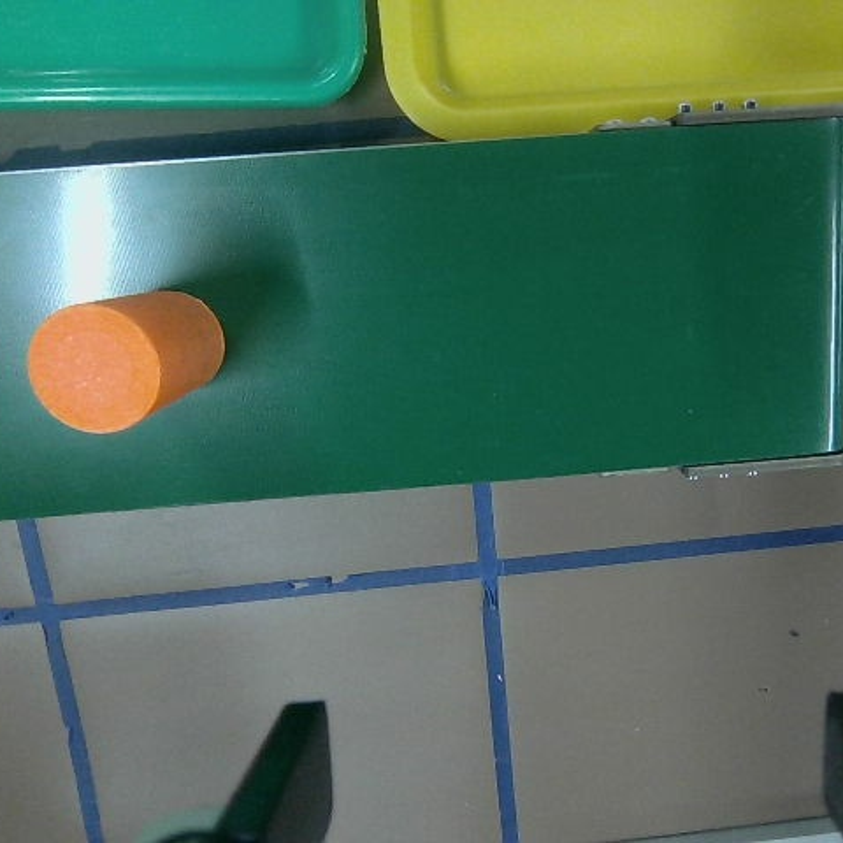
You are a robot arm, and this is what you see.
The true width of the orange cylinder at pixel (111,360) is 43 mm.
